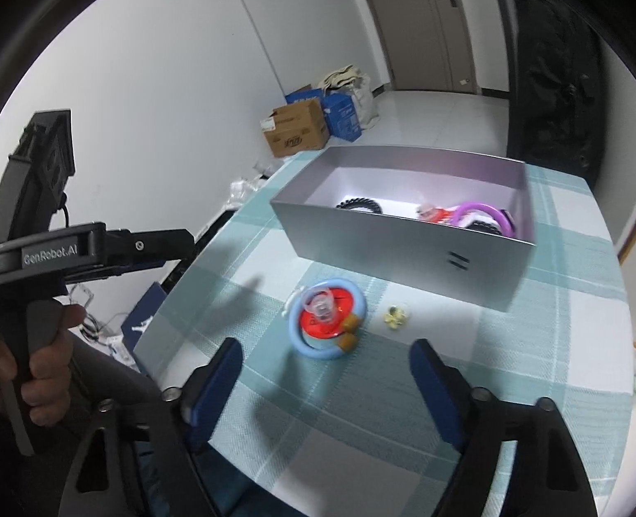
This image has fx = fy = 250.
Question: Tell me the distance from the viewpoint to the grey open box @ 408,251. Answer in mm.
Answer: 147

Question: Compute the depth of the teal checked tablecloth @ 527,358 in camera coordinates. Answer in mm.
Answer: 106

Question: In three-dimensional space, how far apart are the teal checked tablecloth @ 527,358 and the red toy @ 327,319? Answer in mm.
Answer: 133

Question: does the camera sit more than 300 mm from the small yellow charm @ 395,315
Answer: no

